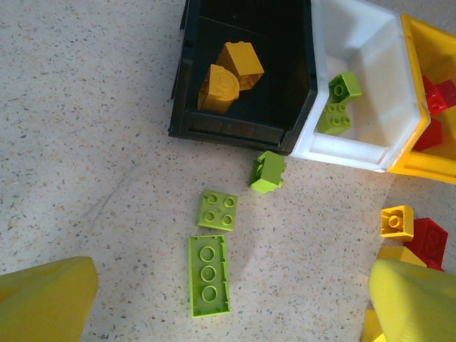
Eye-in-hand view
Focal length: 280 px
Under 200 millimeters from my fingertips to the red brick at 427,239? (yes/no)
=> no
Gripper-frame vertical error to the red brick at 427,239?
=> down 136 millimeters
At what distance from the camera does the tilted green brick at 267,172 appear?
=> 258 millimeters
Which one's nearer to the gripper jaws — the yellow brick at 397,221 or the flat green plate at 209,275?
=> the flat green plate
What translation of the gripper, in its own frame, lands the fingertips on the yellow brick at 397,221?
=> right 187 millimeters, then down 120 millimeters, then forward 188 millimeters
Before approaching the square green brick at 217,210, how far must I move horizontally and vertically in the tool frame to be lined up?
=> left 13 millimeters, then down 70 millimeters
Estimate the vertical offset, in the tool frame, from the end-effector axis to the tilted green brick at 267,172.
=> down 45 millimeters
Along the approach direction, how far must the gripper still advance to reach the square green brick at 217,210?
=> 134 millimeters
